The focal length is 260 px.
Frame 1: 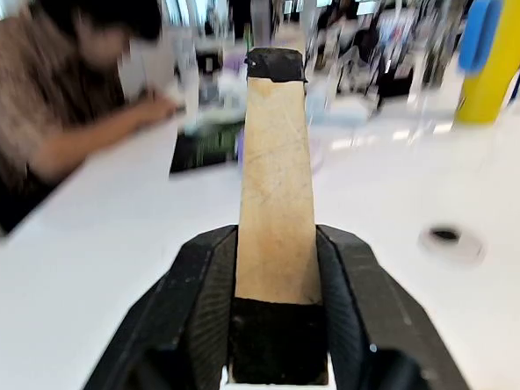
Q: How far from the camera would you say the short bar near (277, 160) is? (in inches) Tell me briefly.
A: The depth is 4.2 inches.
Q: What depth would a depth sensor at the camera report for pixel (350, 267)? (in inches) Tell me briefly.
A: Estimated at 2.4 inches.
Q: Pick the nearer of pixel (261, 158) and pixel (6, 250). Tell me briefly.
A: Pixel (261, 158), it seems.
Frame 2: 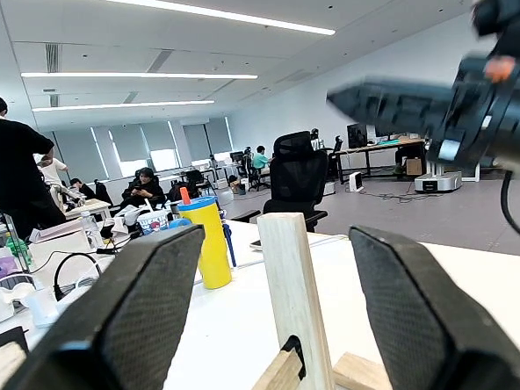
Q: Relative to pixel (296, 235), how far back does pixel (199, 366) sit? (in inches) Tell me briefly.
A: Just about 7.4 inches.
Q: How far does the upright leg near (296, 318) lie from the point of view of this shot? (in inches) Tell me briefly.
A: Around 7.5 inches.
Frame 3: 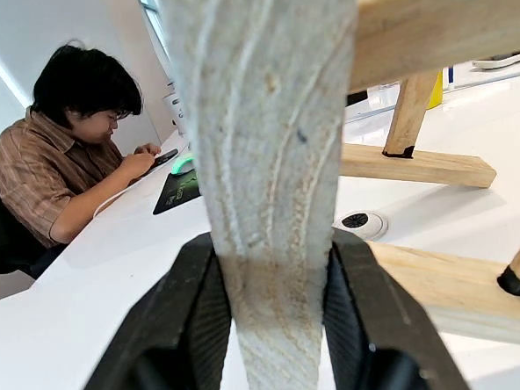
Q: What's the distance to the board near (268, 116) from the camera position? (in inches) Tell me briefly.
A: Somewhere near 2.2 inches.
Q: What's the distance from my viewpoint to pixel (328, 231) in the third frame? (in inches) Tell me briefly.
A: It's 2.5 inches away.
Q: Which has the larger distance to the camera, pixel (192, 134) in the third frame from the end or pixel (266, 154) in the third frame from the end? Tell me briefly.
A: It's pixel (192, 134) in the third frame from the end.
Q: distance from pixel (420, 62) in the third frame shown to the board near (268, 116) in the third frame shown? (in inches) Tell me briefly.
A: Approximately 1.9 inches.
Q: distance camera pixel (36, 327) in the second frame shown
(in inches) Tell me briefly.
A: Close to 23.6 inches.
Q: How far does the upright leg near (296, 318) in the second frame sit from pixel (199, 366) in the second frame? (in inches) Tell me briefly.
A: ~10.7 inches
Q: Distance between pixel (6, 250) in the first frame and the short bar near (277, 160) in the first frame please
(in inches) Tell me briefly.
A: Approximately 17.2 inches.
